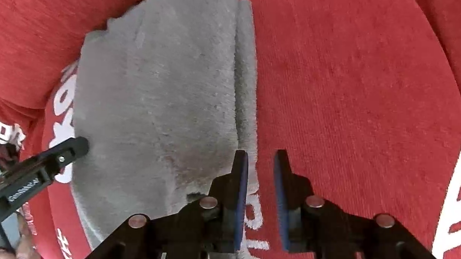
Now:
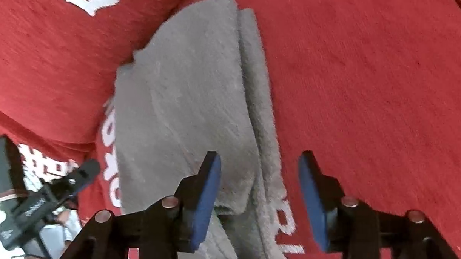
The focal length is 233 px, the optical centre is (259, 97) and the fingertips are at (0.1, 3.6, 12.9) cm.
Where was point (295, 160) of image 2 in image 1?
[270, 156]
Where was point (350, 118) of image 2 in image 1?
[331, 123]
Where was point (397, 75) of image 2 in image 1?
[381, 91]
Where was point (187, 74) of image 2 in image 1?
[174, 51]
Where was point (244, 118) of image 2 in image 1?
[231, 106]
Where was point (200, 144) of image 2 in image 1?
[178, 126]
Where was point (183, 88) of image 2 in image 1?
[167, 65]
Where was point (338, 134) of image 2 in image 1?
[317, 137]
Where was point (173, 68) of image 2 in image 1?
[158, 42]
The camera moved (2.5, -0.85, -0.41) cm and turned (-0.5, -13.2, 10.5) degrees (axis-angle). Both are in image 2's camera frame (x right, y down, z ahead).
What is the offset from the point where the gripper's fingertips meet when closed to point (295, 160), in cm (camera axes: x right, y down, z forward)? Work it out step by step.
Same point in image 1: (270, 156)
Lens distortion: small
Corrected for the turn = (270, 156) rotated by (0.5, 13.2, -10.5) degrees = (336, 148)
Shift in x = 336 − 295 = 41 px
Pixels from centre = 336 − 259 = 77 px
Depth = (focal length × move right − pixels from centre × move ahead) ÷ shift = (233 × 2.5 − 77 × (-0.41)) ÷ 41 = (582.5 − (-31.57)) ÷ 41 = 614.07 ÷ 41 = 15.0 cm
Right of the camera ≈ 2.4 cm
Down from the camera ≈ 4.2 cm
From the fingertips = (right, down, depth) − fingertips = (2.4, 4.2, 15.0) − (0.1, 3.6, 12.9) = (2.3, 0.6, 2.1) cm
Would closing now pinch that exact spot? no
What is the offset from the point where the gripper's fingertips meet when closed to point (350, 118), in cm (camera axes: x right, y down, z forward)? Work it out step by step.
Same point in image 1: (331, 123)
Lens distortion: small
Corrected for the turn = (331, 123) rotated by (0.5, 13.2, -10.5) degrees = (399, 103)
Shift in x = 399 − 350 = 49 px
Pixels from centre = 399 − 259 = 140 px
Depth = (focal length × move right − pixels from centre × move ahead) ÷ shift = (233 × 2.5 − 140 × (-0.41)) ÷ 49 = (582.5 − (-57.4)) ÷ 49 = 639.9 ÷ 49 = 13.1 cm
Right of the camera ≈ 5.3 cm
Down from the camera ≈ 1.2 cm
From the fingertips = (right, down, depth) − fingertips = (5.3, 1.2, 13.1) − (0.1, 3.6, 12.9) = (5.2, -2.4, 0.2) cm
Would closing now pinch that exact spot? no
